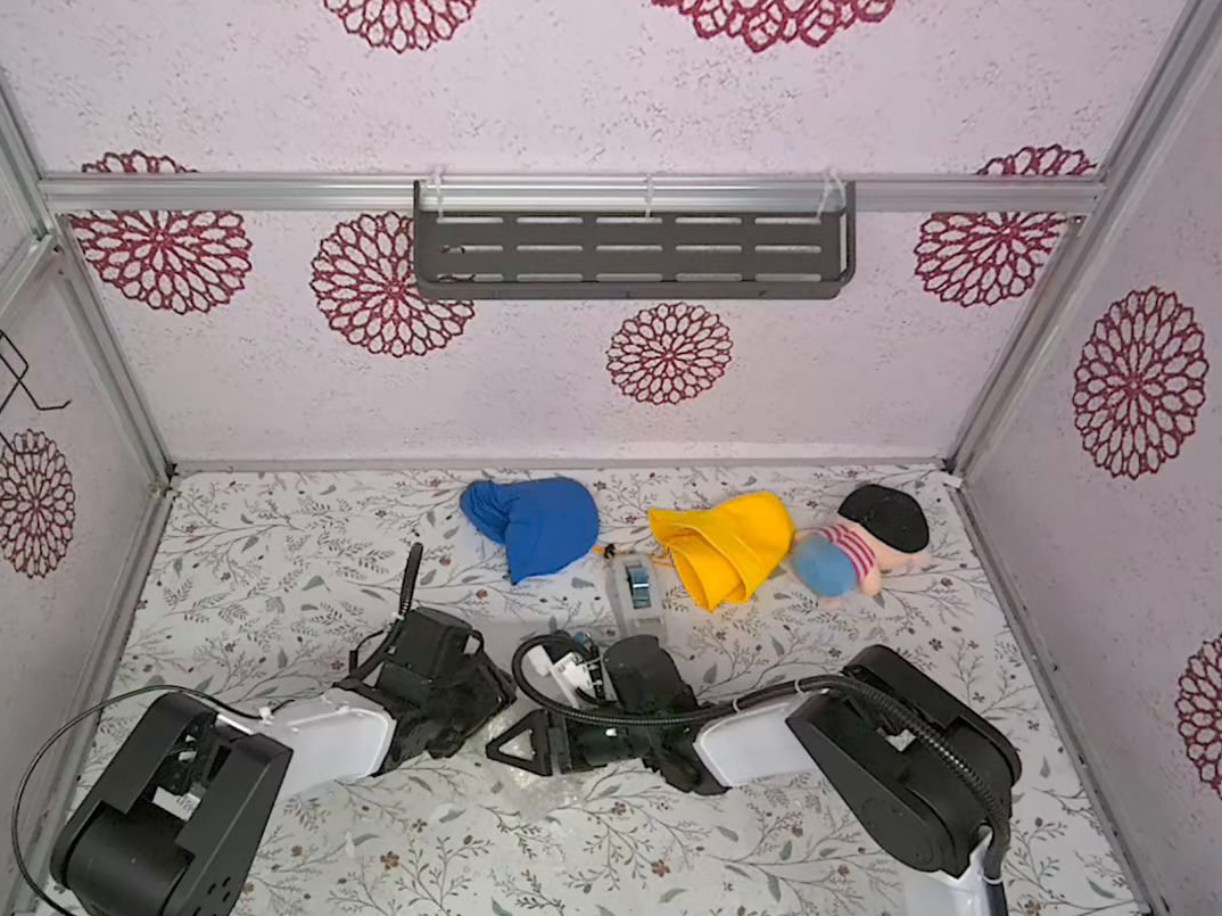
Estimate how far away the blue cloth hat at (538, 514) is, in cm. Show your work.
Physical size: about 15.5 cm
Endpoints: (487, 535), (588, 494)
Apparent size = sqrt((588 - 487)^2 + (535 - 494)^2) = 109 px
Focal length: about 850 px
Distance = focal length * physical size / apparent size = 850 * 15.5 / 109 = 120.9 cm
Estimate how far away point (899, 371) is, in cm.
116.3
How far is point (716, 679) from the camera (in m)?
1.020
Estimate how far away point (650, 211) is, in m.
0.950
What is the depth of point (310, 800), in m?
0.915
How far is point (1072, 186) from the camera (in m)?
0.952
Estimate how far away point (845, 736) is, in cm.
55.1
